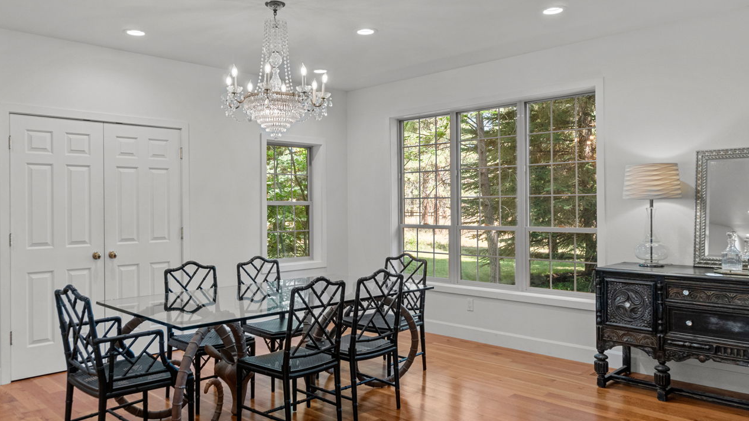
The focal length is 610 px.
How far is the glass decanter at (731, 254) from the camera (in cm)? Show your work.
Edge pixels: (732, 230), (732, 272)
Real size ≈ 27.6 cm
Apparent size = 272 - 230 = 42 px
Distance from the camera = focal length * real size / apparent size = 610 * 27.6 / 42 = 400.9 cm
